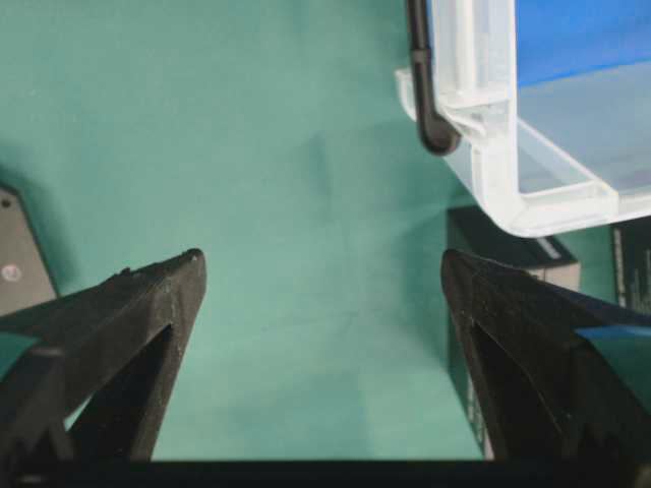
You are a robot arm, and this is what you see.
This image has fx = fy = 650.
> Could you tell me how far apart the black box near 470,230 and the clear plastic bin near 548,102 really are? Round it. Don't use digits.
nine centimetres
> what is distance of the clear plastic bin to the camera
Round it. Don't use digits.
thirty-six centimetres
